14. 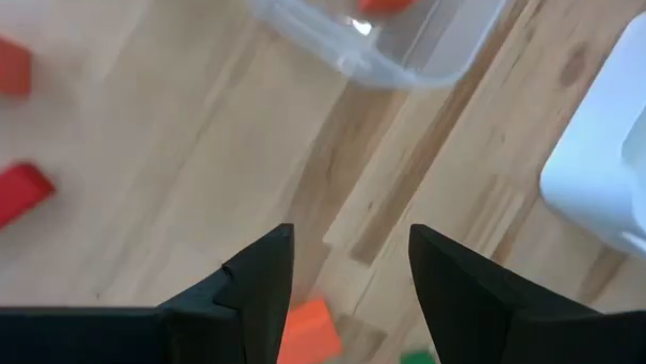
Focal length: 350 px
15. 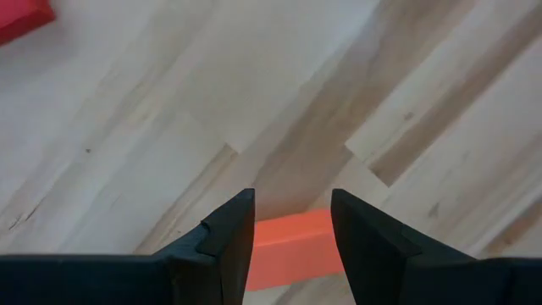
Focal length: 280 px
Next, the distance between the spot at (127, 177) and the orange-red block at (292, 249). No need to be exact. roughly 11 cm
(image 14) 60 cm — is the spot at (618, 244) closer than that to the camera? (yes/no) Yes.
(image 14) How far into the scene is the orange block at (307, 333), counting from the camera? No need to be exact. The depth is 24 cm.
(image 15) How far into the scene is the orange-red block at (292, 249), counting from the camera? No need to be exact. About 16 cm.
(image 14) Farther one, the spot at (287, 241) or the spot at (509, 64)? It's the spot at (509, 64).
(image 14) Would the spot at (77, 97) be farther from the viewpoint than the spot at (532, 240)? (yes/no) No.
